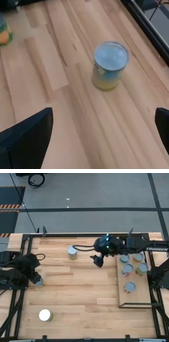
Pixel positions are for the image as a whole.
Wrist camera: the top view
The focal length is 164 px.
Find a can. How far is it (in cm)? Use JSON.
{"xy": [110, 65], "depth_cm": 30.9}
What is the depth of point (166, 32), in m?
1.662
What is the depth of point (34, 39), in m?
0.450
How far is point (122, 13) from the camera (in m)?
0.510
